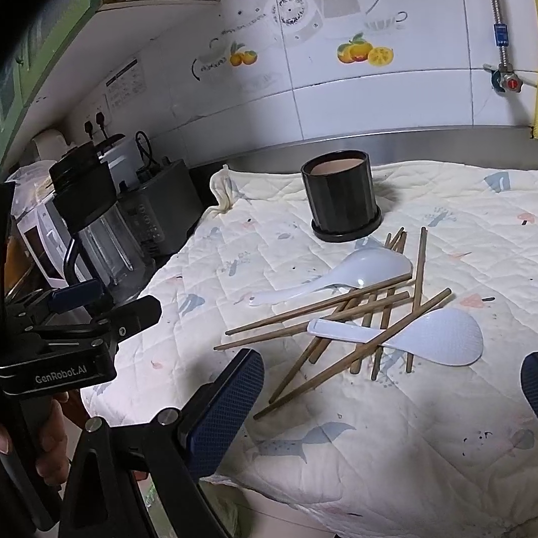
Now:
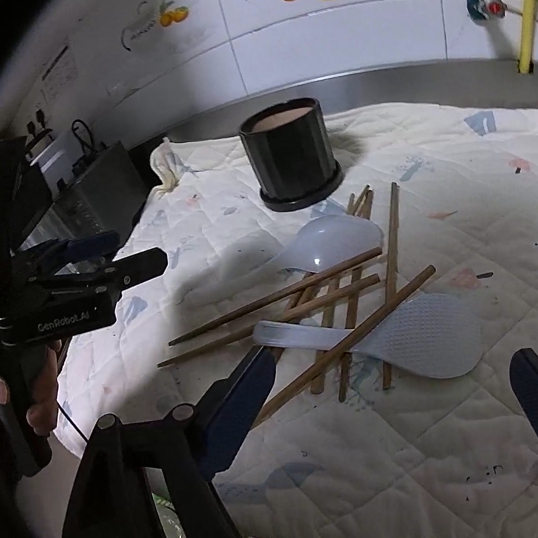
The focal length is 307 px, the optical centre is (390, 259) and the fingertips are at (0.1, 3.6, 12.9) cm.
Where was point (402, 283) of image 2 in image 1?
[425, 300]
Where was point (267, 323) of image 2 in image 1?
[319, 320]
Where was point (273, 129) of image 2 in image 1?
[332, 174]
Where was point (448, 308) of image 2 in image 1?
[458, 319]
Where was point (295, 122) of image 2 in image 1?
[350, 171]
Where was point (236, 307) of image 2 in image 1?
[290, 309]
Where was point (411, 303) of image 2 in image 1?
[431, 314]
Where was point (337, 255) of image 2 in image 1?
[376, 277]
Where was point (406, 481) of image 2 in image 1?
[417, 440]
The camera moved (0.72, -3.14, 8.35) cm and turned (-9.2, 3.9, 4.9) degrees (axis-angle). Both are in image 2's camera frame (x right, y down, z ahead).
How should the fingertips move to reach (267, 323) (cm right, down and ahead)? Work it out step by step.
Same point in image 1: (319, 320)
Lens distortion: small
Without the rotation = (319, 320) rotated by (9.2, -3.9, -4.9) degrees = (302, 277)
Shift in y = 277 − 323 = -46 px
Pixels from centre = 277 − 259 = 18 px
Depth = (focal length × move down − pixels from centre × move ahead) ÷ shift = (307 × (-3.14) − 18 × 8.35) ÷ (-46) = (-963.98 − 150.3) ÷ (-46) = -1114.28 ÷ (-46) = 24.2 cm
Right of the camera ≈ -10.5 cm
Down from the camera ≈ 5.4 cm
Offset = (right, down, depth) − fingertips = (-10.5, 5.4, 24.2) − (0.1, 3.6, 12.9) = (-10.6, 1.8, 11.3) cm
Between the fingers? no
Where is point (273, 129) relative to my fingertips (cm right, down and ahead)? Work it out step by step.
Same point in image 1: (332, 174)
Lens distortion: too large to triangulate
Depth ≈ 28.5 cm
Right of the camera ≈ -12.4 cm
Down from the camera ≈ -13.7 cm
Offset = (right, down, depth) − fingertips = (-12.4, -13.7, 28.5) − (0.1, 3.6, 12.9) = (-12.5, -17.3, 15.6) cm
Between the fingers? no
